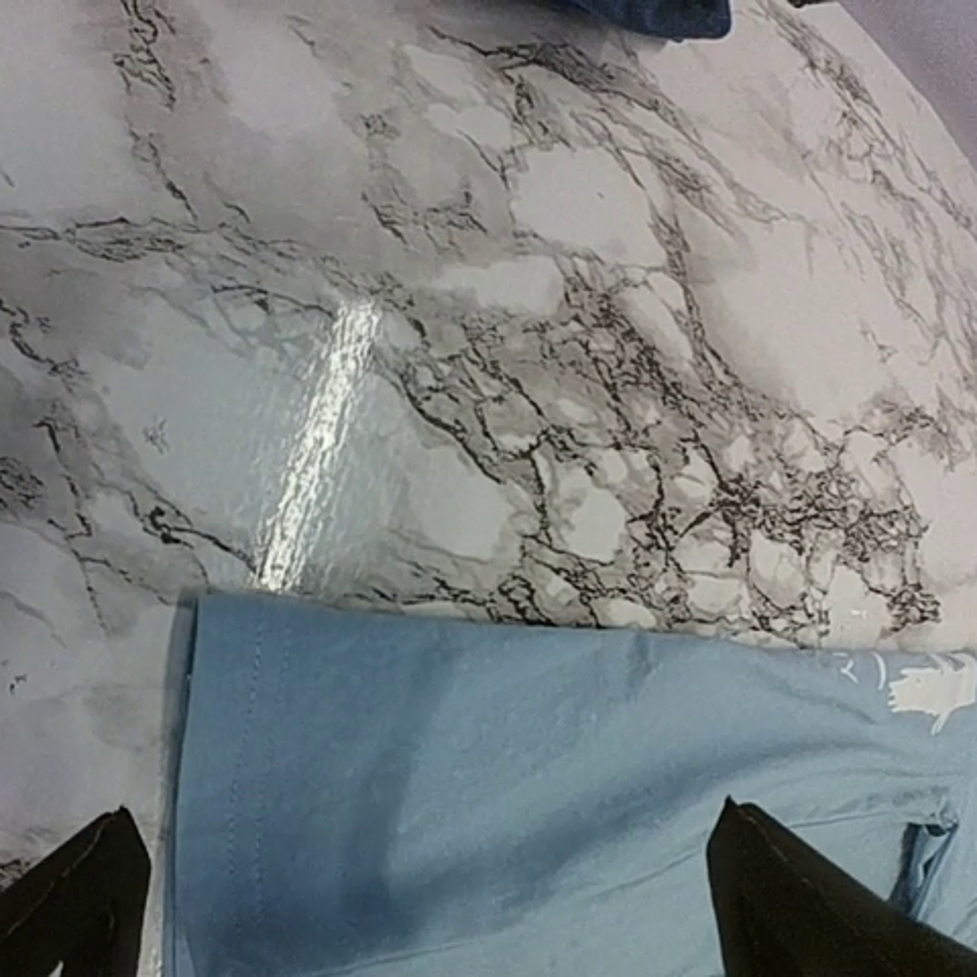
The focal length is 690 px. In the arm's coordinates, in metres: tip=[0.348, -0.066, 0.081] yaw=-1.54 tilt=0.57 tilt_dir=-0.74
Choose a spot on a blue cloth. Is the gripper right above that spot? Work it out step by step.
Blue cloth: pixel (416, 794)
Going straight down, the gripper lands at: (308, 718)
Gap right in the image ≈ 0.027 m
Gap up in the image ≈ -0.025 m
Image right, in the arm's axes = (cos(yaw), sin(yaw)) = (cos(-1.54), sin(-1.54)) = (0.031, -1.000)
Image up, in the arm's axes = (-sin(yaw), cos(yaw)) = (1.000, 0.031)
Move = gap right * image right + gap up * image up = 0.027 * (0.031, -1.000) + (-0.025) * (1.000, 0.031) = (-0.024, -0.028) m
Goal = tip + move = (0.348, -0.066) + (-0.024, -0.028) = (0.324, -0.094) m
Distance to move = sqrt((-0.024)^2 + (-0.028)^2) = 0.037 m
Lined up (within 0.02 m)? 0.037 >= 0.02, so no
